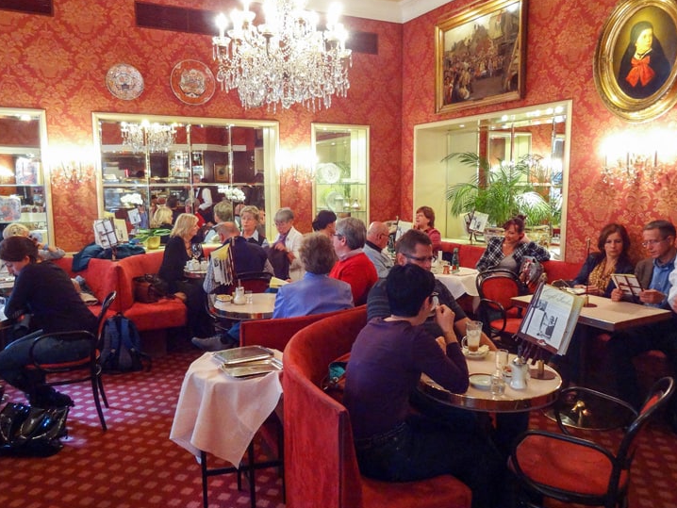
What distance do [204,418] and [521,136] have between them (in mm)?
6164

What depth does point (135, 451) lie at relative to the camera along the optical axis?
3560 millimetres

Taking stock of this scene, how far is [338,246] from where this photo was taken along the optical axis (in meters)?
4.05

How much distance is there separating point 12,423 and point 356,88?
656 centimetres

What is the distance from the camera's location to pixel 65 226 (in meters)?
6.72

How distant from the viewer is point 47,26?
252 inches

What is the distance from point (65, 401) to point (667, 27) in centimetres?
614

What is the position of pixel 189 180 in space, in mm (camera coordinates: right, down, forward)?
(-2131, -1055, 7607)

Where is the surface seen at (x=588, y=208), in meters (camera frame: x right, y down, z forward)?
(2.77, -0.50, 5.89)

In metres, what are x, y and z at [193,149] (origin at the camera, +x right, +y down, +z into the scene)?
(-2.07, -1.50, 7.60)

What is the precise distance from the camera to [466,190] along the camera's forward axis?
774cm

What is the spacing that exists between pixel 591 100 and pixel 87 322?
17.8ft

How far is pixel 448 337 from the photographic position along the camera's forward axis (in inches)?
95.3

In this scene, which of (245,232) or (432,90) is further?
(432,90)

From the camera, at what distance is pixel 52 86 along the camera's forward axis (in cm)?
651

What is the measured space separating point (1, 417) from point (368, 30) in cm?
713

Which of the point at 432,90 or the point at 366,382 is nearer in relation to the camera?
the point at 366,382

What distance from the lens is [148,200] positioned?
7350 mm

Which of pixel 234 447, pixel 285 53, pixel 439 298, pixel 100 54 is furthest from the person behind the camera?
pixel 100 54

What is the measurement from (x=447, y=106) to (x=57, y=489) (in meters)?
6.57

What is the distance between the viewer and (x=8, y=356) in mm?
3784

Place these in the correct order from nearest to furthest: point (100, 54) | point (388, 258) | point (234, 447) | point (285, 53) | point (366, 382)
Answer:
1. point (366, 382)
2. point (234, 447)
3. point (388, 258)
4. point (285, 53)
5. point (100, 54)

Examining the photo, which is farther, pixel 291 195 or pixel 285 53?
pixel 291 195
